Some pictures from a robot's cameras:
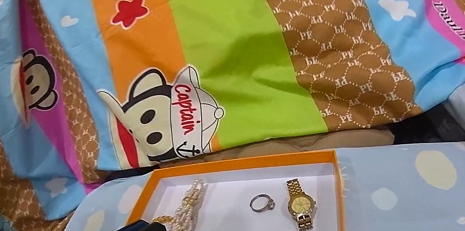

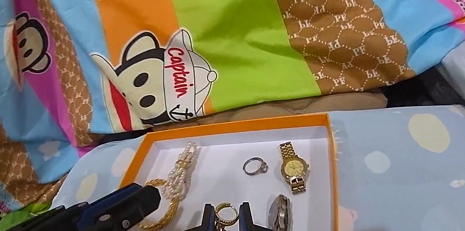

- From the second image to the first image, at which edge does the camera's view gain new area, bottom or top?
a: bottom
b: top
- b
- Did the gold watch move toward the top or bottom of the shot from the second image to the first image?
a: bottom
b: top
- a
